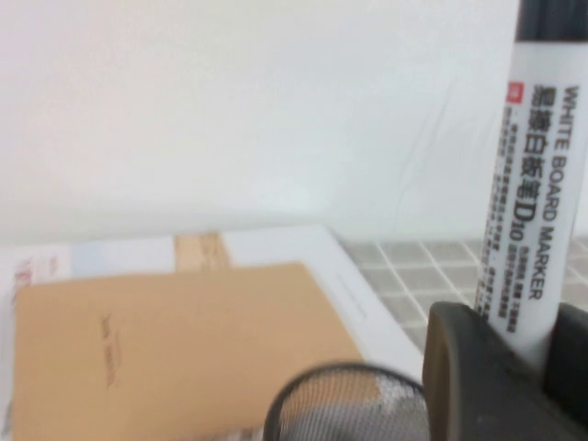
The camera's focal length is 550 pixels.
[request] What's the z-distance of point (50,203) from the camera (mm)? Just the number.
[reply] 457
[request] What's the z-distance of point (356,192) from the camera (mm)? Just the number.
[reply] 522
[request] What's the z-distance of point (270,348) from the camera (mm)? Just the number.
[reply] 384
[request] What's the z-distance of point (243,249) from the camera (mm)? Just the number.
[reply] 499
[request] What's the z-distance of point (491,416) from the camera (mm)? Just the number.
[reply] 70
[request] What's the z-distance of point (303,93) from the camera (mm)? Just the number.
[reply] 453
